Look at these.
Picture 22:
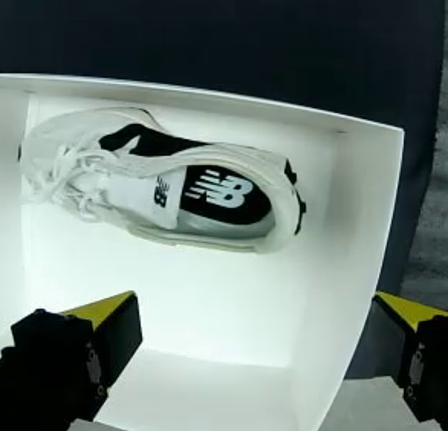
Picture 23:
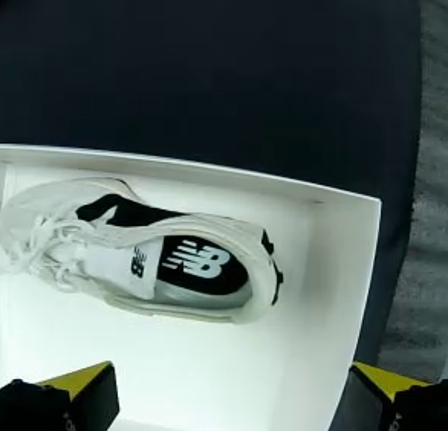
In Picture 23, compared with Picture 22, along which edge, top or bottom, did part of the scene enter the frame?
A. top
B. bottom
A.
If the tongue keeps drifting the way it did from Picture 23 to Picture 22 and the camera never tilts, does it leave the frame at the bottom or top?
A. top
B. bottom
A.
